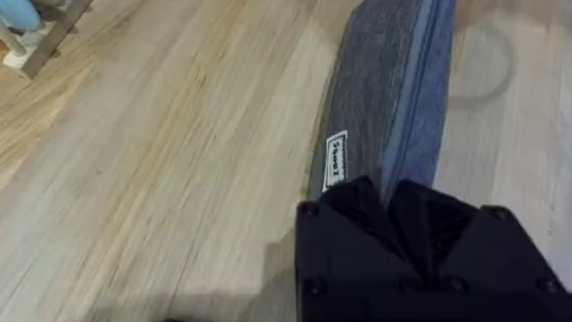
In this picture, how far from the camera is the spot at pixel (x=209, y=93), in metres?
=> The distance from the camera to the spot at pixel (x=209, y=93) comes out to 0.296m.
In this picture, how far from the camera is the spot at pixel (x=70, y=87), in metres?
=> The distance from the camera to the spot at pixel (x=70, y=87) comes out to 0.287m.
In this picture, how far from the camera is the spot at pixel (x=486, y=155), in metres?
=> The distance from the camera to the spot at pixel (x=486, y=155) comes out to 0.299m.
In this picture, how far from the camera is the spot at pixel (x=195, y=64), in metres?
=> The distance from the camera to the spot at pixel (x=195, y=64) comes out to 0.306m.
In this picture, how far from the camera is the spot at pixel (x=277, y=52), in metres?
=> The distance from the camera to the spot at pixel (x=277, y=52) comes out to 0.317m.
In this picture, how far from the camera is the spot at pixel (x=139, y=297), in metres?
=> The distance from the camera to the spot at pixel (x=139, y=297) comes out to 0.237m.
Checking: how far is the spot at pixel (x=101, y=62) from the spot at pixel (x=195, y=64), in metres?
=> Straight-line distance, the spot at pixel (x=101, y=62) to the spot at pixel (x=195, y=64): 0.072m.
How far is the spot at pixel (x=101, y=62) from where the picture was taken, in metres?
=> Judging by eye, the spot at pixel (x=101, y=62) is 0.298m from the camera.
